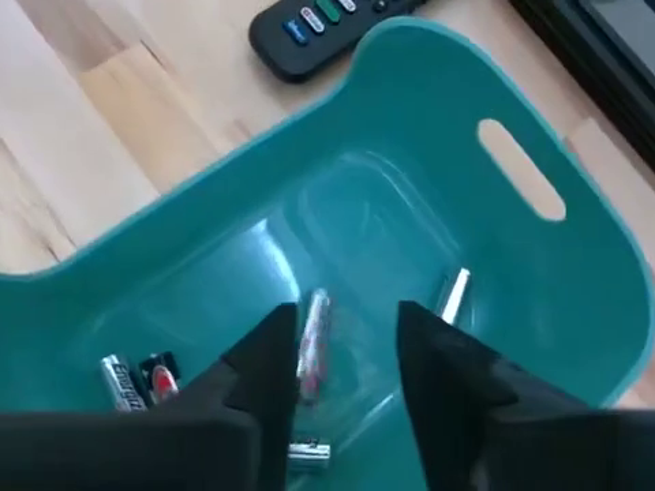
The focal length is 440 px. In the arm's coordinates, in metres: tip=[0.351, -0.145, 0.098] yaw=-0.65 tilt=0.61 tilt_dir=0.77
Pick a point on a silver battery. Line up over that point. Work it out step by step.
Silver battery: at (313, 332)
Spot straight below the gripper: (304, 338)
Error right in the image ≈ 0.005 m
Error up in the image ≈ 0.002 m
Image right, in the arm's axes = (cos(yaw), sin(yaw)) = (cos(-0.65), sin(-0.65)) = (0.796, -0.605)
Image up, in the arm's axes = (-sin(yaw), cos(yaw)) = (0.605, 0.796)
Move = error right × image right + error up × image up = 0.005 × (0.796, -0.605) + 0.002 × (0.605, 0.796) = (0.005, -0.001) m
Target = tip + move = (0.351, -0.145) + (0.005, -0.001) = (0.356, -0.146) m
Length of the move = √(0.005² + (-0.001)²) = 0.005 m
Lined up before moving (within 0.02 m)? 0.005 < 0.02, so yes
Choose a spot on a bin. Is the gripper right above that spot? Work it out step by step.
Bin: at (23, 321)
Spot straight below the gripper: (304, 338)
Error right in the image ≈ -0.102 m
Error up in the image ≈ 0.003 m
Image right, in the arm's axes = (cos(yaw), sin(yaw)) = (cos(-0.65), sin(-0.65)) = (0.796, -0.605)
Image up, in the arm's axes = (-sin(yaw), cos(yaw)) = (0.605, 0.796)
Move = error right × image right + error up × image up = -0.102 × (0.796, -0.605) + 0.003 × (0.605, 0.796) = (-0.079, 0.064) m
Target = tip + move = (0.351, -0.145) + (-0.079, 0.064) = (0.272, -0.081) m
Length of the move = √((-0.079)² + 0.064²) = 0.102 m
Lined up (within 0.02 m)? 0.102 ≥ 0.02, so no
